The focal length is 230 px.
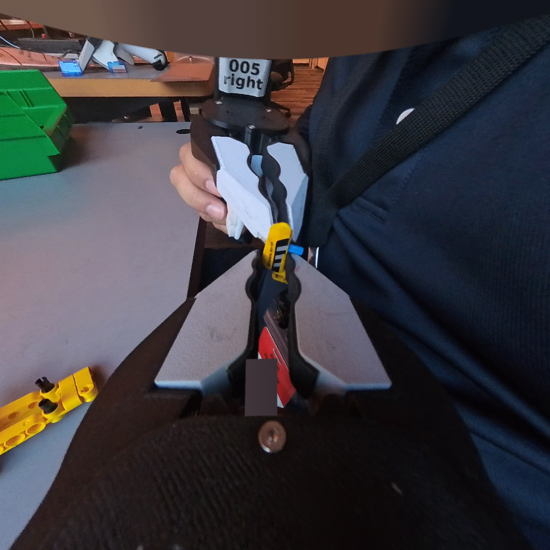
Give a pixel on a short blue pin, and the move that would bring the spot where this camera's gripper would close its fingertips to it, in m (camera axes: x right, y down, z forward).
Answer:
[296, 249], offset (0.012, 0.001, -0.025)

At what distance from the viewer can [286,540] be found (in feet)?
0.123

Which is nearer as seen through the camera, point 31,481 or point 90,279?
point 31,481

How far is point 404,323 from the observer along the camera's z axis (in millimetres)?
125

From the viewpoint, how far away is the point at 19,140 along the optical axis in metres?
0.317

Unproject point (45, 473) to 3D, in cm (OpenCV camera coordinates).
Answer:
(-11.9, 10.3, 12.0)

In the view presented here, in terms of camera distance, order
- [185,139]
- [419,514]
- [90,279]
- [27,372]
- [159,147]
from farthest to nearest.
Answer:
[185,139], [159,147], [90,279], [27,372], [419,514]

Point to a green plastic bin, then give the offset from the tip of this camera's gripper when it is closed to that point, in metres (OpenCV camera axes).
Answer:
(27, 128), offset (-0.335, -0.183, 0.159)

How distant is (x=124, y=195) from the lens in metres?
0.317

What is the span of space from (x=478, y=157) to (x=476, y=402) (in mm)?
102

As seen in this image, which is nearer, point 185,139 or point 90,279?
point 90,279

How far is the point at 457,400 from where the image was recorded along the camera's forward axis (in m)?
0.105

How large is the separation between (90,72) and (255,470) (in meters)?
0.810

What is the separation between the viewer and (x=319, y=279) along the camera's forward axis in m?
0.105

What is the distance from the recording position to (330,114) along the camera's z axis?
0.146m

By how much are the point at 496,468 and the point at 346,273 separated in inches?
4.51

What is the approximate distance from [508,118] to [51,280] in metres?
0.321

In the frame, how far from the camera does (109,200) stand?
308mm

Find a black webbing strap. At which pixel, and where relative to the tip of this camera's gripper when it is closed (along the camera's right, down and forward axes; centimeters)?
(416, 128), offset (6.4, -5.1, -4.8)

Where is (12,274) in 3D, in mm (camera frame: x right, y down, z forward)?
(-245, -1, 215)
